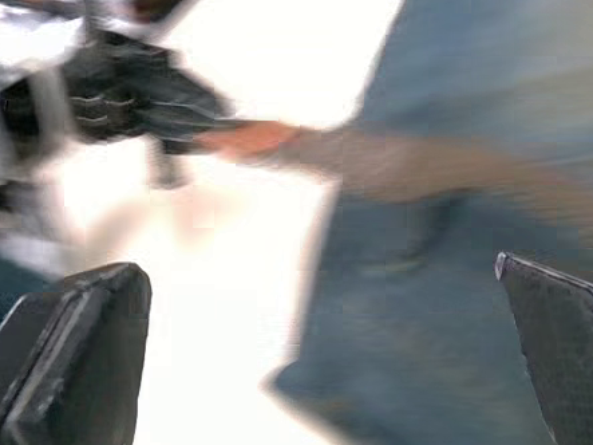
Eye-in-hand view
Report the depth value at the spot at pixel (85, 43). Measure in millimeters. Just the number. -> 273
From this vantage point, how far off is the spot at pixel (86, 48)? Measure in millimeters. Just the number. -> 275
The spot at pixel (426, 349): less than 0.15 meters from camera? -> No.
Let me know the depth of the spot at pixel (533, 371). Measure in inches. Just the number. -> 3.6
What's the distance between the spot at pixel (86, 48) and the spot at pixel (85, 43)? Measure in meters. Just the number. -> 0.003
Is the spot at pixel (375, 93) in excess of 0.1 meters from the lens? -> Yes.
